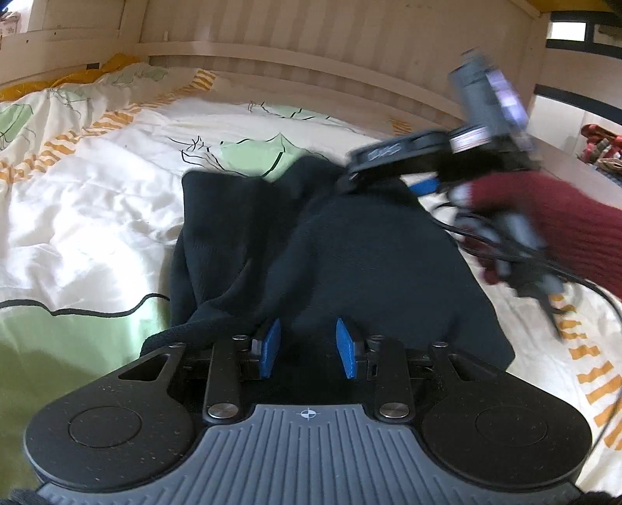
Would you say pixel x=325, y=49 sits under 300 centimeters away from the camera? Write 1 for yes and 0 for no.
1

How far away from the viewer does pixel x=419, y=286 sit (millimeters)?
159 millimeters

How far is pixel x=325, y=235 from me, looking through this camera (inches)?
7.2 inches

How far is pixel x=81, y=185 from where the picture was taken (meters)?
0.278 meters

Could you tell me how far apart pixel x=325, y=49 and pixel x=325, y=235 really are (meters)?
1.244 meters

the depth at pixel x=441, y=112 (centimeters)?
115.5 centimeters

